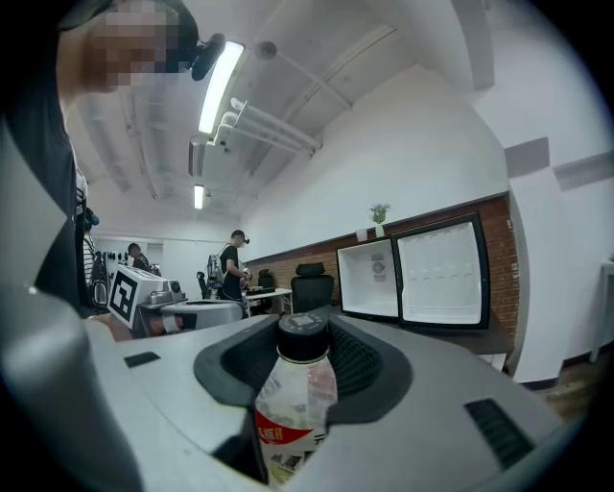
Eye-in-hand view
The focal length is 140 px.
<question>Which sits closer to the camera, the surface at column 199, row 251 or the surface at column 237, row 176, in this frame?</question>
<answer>The surface at column 237, row 176</answer>
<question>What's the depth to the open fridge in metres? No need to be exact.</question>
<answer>1.0 m</answer>
